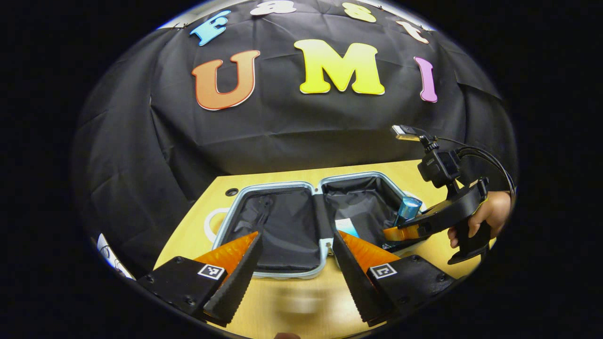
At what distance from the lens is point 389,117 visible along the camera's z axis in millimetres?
488

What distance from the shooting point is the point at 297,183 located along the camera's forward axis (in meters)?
0.413

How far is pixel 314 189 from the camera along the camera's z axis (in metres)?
0.374

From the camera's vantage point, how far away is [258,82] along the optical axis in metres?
0.424

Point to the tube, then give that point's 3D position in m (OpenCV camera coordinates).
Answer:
(347, 228), at (0.109, 0.150, 0.313)

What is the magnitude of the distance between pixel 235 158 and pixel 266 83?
1.144 ft

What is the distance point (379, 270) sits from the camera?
0.197 ft

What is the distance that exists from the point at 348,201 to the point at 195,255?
1.453ft

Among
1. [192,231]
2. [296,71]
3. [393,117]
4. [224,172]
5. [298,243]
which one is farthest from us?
[224,172]

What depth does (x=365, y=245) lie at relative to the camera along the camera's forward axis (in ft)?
0.341

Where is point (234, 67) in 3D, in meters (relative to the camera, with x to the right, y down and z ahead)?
(-0.248, -0.439, 0.385)

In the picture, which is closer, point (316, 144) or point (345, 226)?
point (345, 226)

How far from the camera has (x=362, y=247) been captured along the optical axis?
0.101m

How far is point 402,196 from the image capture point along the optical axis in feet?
1.010

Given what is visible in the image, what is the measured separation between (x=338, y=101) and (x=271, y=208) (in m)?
0.448

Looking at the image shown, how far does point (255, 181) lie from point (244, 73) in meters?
0.472

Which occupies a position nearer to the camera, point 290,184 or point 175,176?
point 290,184

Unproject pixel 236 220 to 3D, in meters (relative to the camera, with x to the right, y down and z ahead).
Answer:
(-0.155, 0.133, 0.317)
